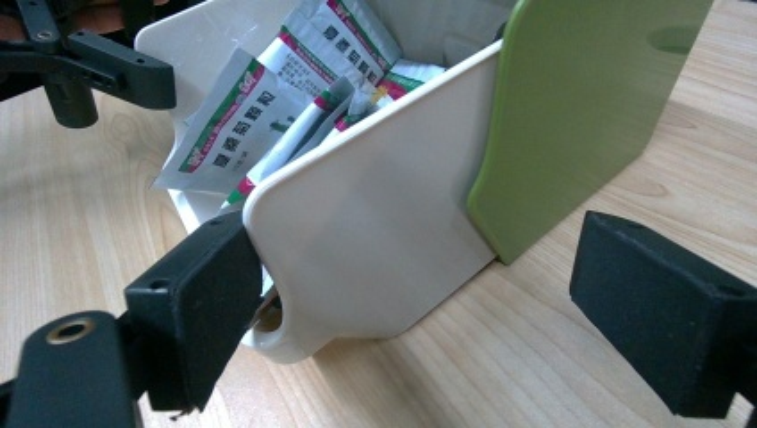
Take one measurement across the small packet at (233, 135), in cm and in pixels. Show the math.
True span ≈ 6.6 cm
Edges: (198, 190), (274, 73)
Apparent span = sqrt((274 - 198)^2 + (190 - 73)^2) = 140 px
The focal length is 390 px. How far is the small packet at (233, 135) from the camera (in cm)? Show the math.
Depth = focal length * true span / apparent span = 390 * 6.6 / 140 = 18.4 cm
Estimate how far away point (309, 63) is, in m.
0.183
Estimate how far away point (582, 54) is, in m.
0.122
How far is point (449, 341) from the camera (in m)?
0.169
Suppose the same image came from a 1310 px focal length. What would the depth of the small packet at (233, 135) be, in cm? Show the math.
Depth = focal length * true span / apparent span = 1310 * 6.6 / 140 = 61.8 cm
